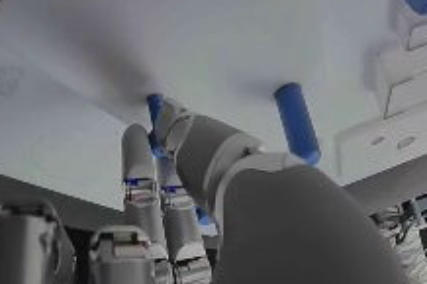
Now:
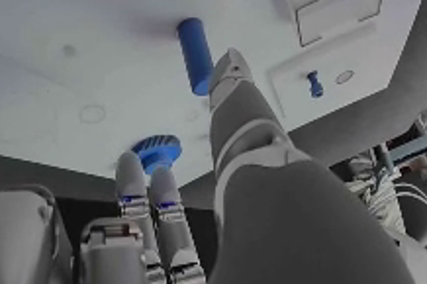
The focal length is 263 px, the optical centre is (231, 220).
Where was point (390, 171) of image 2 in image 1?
[418, 221]
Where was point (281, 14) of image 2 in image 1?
[366, 83]
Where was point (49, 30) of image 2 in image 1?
[142, 72]
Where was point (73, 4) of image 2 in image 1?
[176, 49]
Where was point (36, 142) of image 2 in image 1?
[92, 181]
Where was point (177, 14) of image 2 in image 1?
[279, 79]
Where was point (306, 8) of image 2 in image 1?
[400, 86]
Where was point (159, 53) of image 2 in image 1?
[251, 114]
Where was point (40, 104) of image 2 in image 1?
[105, 146]
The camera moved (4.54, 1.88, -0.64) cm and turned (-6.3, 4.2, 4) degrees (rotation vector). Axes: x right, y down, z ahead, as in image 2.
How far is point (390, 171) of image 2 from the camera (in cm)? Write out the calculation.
In image 1: (418, 221)
Lens distortion: too large to triangulate
Depth by eye ≈ 119.6 cm
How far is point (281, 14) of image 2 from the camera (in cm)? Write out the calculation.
In image 1: (366, 83)
Lens distortion: too large to triangulate
Depth by eye ≈ 17.5 cm
